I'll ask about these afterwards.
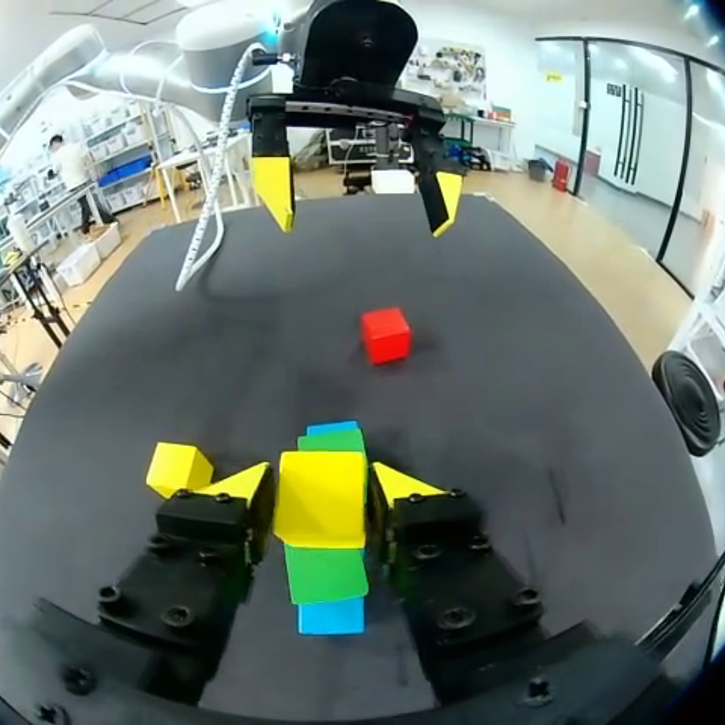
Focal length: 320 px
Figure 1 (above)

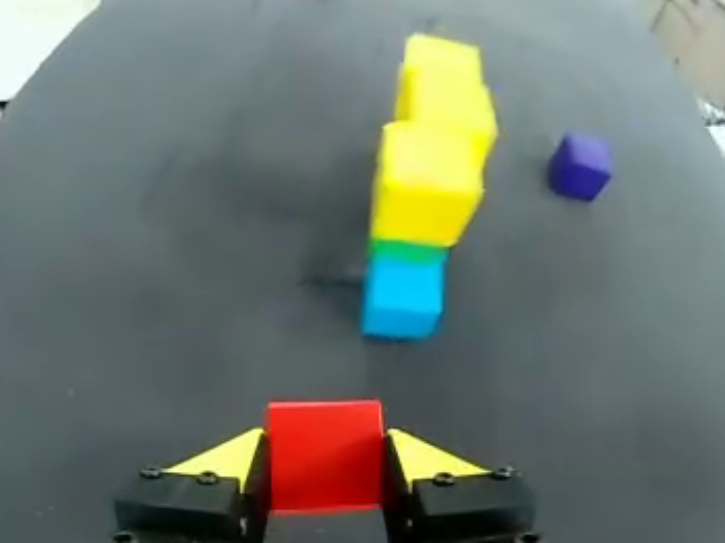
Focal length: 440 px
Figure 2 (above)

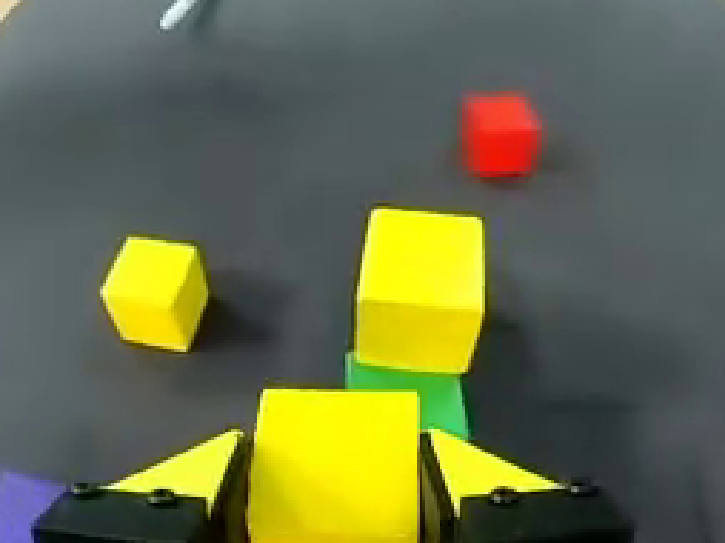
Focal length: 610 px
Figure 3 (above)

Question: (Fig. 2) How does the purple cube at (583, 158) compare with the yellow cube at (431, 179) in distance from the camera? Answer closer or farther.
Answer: farther

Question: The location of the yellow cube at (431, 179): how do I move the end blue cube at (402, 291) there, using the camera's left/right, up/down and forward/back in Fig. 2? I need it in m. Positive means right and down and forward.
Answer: [0.001, -0.038, -0.047]

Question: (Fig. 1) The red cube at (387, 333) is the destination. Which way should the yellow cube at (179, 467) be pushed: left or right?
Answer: right

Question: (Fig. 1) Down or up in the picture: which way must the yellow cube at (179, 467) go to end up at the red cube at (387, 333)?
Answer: up

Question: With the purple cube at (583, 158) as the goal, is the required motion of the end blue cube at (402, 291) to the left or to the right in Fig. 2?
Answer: right

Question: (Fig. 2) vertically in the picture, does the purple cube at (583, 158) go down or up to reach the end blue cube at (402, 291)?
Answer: down

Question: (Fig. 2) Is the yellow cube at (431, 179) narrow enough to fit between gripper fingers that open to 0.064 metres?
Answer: yes

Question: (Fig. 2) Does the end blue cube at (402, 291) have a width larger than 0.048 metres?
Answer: no

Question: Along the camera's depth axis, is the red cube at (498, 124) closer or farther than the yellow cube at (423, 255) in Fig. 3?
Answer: farther

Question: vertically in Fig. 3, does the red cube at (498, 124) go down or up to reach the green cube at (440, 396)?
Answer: down

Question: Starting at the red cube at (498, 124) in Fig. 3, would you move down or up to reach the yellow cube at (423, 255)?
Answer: down

